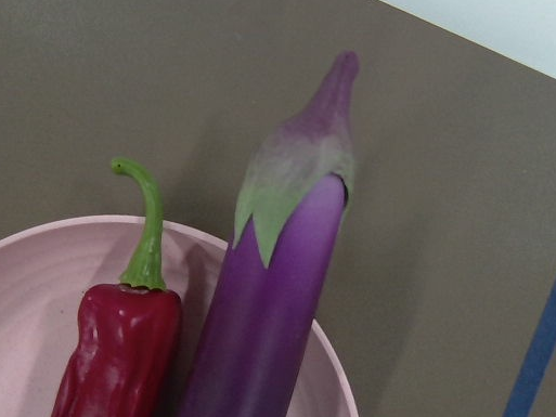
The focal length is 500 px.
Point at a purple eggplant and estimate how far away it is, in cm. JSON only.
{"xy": [263, 344], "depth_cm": 16.6}
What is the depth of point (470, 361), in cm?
22.5
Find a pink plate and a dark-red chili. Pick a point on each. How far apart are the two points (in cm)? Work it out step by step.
Pink plate: at (3, 301), depth ≈ 21.5 cm
Dark-red chili: at (112, 377), depth ≈ 17.8 cm
Offset across the image ≈ 6.2 cm
Depth offset = 21.5 − 17.8 = 3.7 cm
Total distance = √(offset across the image² + depth offset²) = √(6.2² + 3.7²) = 7.2 cm
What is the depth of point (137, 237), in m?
0.205
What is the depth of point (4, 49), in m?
0.239
